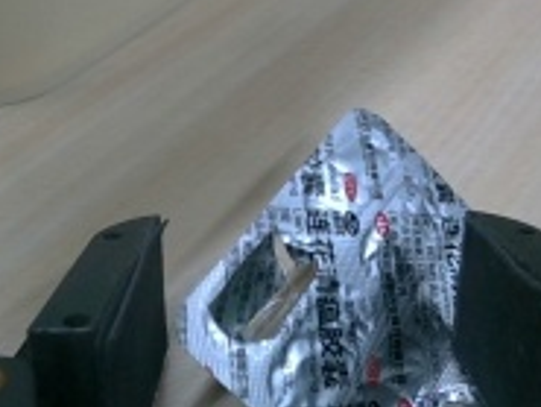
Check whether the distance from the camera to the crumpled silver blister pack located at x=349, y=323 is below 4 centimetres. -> no
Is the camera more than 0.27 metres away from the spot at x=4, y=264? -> no
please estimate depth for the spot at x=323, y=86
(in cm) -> 14.8 centimetres
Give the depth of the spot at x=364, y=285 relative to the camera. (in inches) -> 3.6 inches
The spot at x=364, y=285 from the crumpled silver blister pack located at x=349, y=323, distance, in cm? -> 0.9 centimetres
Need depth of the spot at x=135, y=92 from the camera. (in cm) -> 14.1 centimetres
